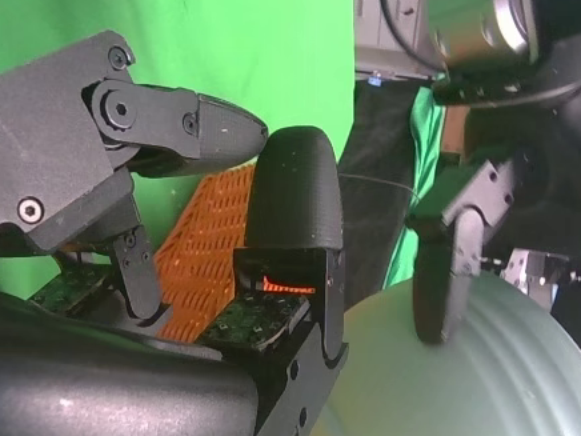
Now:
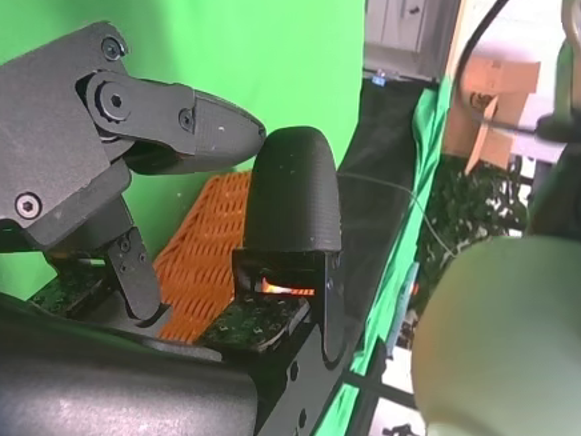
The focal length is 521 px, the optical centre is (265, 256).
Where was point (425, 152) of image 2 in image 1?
[424, 149]
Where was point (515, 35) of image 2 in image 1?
hidden
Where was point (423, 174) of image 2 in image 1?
[422, 171]
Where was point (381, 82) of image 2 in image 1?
[378, 82]
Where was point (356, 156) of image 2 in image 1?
[355, 156]
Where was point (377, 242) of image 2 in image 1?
[380, 239]
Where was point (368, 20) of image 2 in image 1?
[361, 23]
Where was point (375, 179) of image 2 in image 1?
[375, 178]
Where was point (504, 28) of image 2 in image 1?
hidden
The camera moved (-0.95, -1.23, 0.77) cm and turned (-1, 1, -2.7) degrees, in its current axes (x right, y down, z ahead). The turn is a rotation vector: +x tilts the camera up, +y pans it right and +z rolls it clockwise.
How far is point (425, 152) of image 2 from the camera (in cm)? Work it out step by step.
In image 1: (424, 149)
Lens distortion: small
Without the rotation = (424, 149) rotated by (1, -1, 2.7) degrees = (420, 147)
Disparity in x = 420 - 425 = -5 px, too small to triangulate
Depth by eye ≈ 116.3 cm
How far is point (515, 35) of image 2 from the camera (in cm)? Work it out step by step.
In image 1: hidden, so can't triangulate
Depth by eye ≈ 214.7 cm
